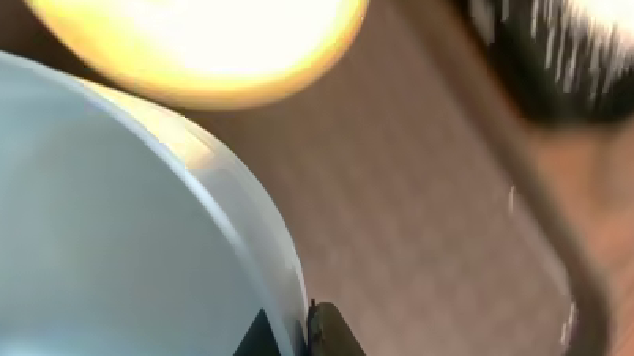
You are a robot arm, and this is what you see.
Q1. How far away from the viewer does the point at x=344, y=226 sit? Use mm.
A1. That's 278 mm.

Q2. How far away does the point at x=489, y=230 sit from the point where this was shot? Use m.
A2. Looks like 0.300 m.

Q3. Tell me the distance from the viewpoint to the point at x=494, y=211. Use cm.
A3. Somewhere near 30.3 cm.

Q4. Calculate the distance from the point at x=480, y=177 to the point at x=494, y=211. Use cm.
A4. I'd say 2.1 cm.

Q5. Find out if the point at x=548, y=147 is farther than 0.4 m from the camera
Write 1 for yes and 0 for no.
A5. 0

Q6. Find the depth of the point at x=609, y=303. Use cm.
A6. The camera is 31.3 cm from the point at x=609, y=303.

